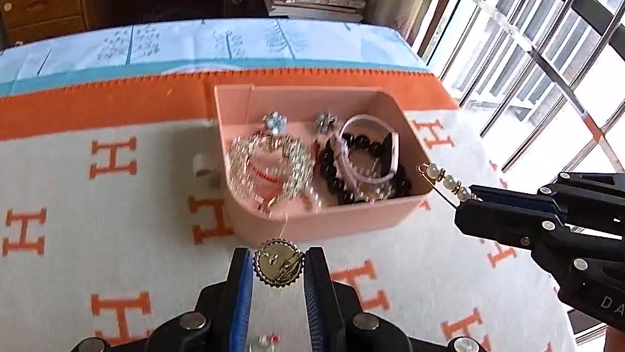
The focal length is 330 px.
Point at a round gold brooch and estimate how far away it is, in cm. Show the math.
Pixel: (278, 269)
Edges: (275, 287), (280, 239)
Size in pixels = √((280 - 275)² + (287 - 239)²) = 48 px
True size ≈ 2.0 cm
Distance from the camera = focal length × true size / size in pixels = 330 × 2.0 / 48 = 13.8 cm
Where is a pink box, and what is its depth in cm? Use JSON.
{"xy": [328, 223], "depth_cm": 23.7}
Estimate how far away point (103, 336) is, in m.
0.190
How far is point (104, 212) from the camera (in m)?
0.246
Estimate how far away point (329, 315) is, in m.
0.083
